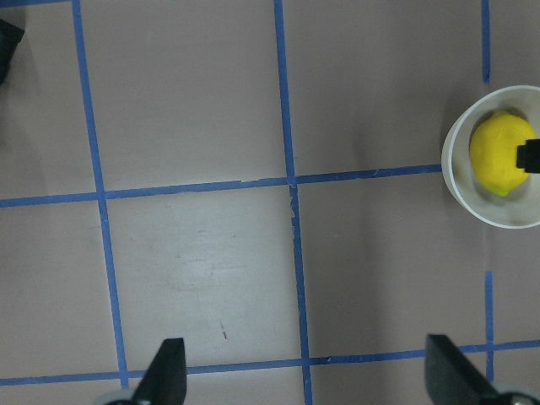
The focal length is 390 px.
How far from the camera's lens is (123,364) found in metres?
0.515

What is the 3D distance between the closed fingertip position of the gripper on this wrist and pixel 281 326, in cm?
36.1

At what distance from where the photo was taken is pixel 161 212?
490mm

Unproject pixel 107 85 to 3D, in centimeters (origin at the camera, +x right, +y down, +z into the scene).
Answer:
(-20.1, -14.1, 47.2)

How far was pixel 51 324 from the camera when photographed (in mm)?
509

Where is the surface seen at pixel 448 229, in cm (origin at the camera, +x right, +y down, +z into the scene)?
(22.0, 3.4, 49.1)

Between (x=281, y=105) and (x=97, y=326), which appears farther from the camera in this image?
(x=97, y=326)

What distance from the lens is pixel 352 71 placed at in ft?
1.536

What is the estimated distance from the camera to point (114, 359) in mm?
514

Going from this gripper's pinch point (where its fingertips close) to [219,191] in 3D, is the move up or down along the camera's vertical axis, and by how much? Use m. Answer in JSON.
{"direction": "up", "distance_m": 0.071}

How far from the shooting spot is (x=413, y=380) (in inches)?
20.24

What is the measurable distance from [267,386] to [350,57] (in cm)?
43.2

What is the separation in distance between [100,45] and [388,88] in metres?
0.349

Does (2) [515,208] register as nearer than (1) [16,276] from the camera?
Yes

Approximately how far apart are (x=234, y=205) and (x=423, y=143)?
24.4 centimetres

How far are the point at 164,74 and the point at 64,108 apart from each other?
0.428 ft

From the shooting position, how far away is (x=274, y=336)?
50.8 centimetres

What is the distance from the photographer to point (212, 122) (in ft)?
1.564

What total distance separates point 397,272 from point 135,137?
36.9 cm

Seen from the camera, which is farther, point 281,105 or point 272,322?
point 272,322

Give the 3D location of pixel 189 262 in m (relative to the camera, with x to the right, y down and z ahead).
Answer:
(-0.107, 0.078, 0.498)

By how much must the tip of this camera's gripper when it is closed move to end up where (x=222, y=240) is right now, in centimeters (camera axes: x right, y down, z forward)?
(-7.7, -1.0, 33.3)

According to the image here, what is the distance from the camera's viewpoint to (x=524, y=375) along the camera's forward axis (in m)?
0.512

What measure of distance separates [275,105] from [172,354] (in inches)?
15.10

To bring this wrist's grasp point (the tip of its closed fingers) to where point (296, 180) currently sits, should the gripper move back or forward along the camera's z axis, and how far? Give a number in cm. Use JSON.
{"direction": "forward", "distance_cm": 32.4}
